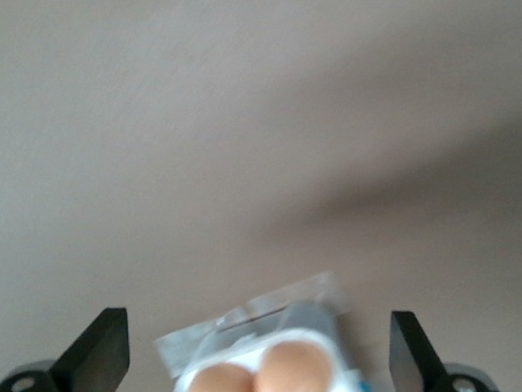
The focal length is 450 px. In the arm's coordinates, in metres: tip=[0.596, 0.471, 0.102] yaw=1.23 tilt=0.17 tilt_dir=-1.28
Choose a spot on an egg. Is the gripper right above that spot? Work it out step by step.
Egg: at (293, 375)
Where the gripper would land: (297, 220)
Gap right in the picture ≈ 0.003 m
Gap up in the picture ≈ -0.074 m
Picture right, in the arm's axes = (cos(yaw), sin(yaw)) = (cos(1.23), sin(1.23)) = (0.334, 0.942)
Picture up, in the arm's axes = (-sin(yaw), cos(yaw)) = (-0.942, 0.334)
Move = gap right * picture right + gap up * picture up = 0.003 * (0.334, 0.942) + (-0.074) * (-0.942, 0.334) = (0.071, -0.022) m
Target = tip + move = (0.596, 0.471) + (0.071, -0.022) = (0.667, 0.449) m
Distance to move = sqrt(0.071^2 + (-0.022)^2) = 0.074 m
Lined up (within 0.02 m)? 0.074 >= 0.02, so no
